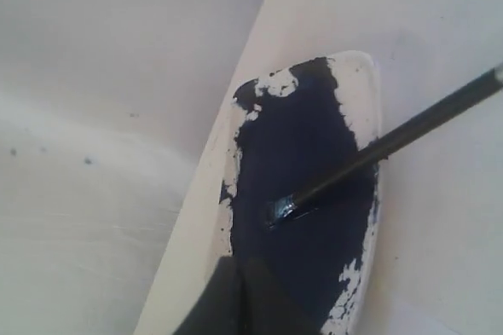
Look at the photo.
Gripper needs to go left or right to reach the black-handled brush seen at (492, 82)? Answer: Right, I think.
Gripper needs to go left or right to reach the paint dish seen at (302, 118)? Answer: Right, I think.
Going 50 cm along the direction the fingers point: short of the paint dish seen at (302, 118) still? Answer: No
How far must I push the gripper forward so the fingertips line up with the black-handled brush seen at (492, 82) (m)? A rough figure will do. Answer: The black-handled brush seen at (492, 82): 0.08 m.
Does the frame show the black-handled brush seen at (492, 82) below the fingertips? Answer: No.
